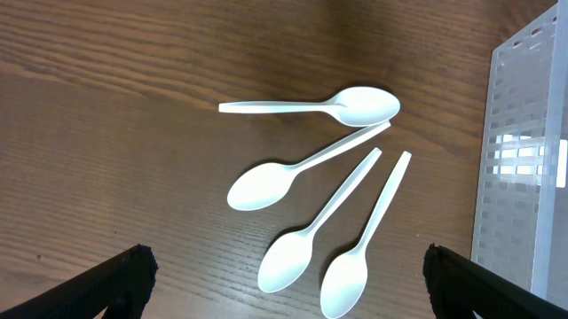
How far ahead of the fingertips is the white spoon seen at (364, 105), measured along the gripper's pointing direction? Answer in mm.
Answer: The white spoon seen at (364, 105): 194 mm.
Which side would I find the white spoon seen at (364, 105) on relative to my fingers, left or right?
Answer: The white spoon seen at (364, 105)? right.
